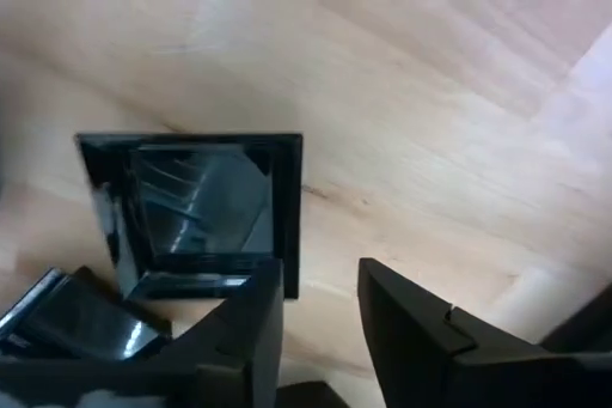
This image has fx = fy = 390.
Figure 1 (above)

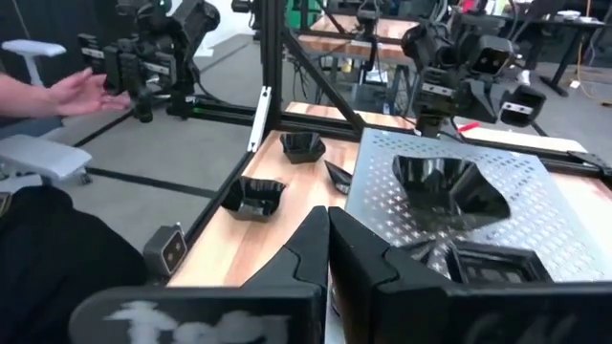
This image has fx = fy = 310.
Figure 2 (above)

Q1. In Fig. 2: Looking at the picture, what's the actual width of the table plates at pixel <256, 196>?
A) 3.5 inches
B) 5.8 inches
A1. A) 3.5 inches

